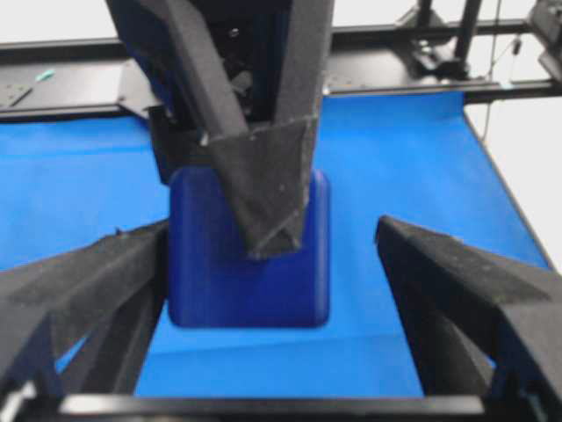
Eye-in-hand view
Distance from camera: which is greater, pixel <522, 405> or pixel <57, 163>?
Pixel <57, 163>
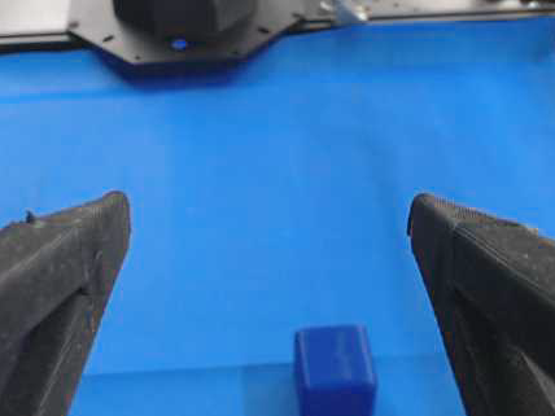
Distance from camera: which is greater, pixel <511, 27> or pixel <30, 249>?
Pixel <511, 27>
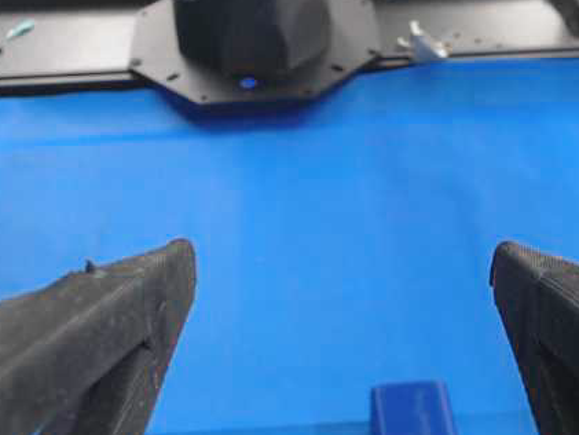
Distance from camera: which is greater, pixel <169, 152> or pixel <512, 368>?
Pixel <169, 152>
